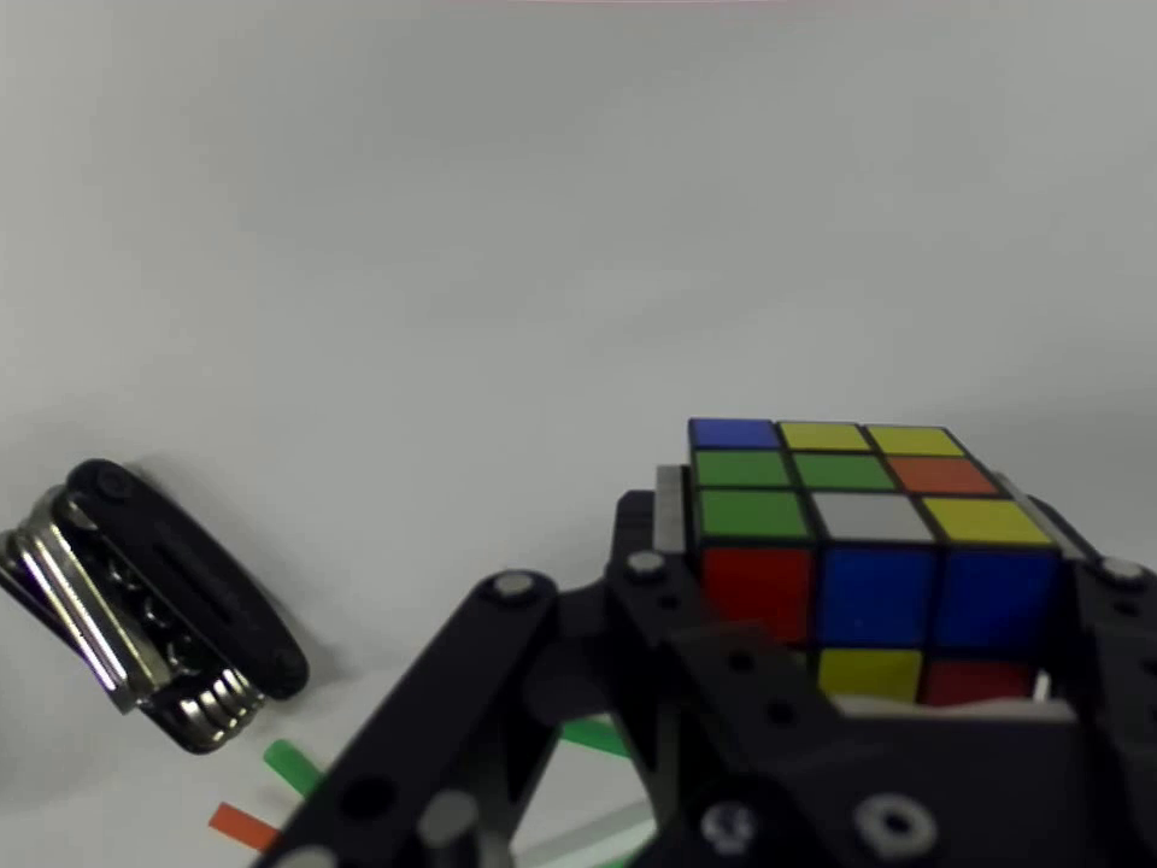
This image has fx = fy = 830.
max dimension of the black multi-tool:
87 mm
farther object (the cube | the black multi-tool):
the black multi-tool
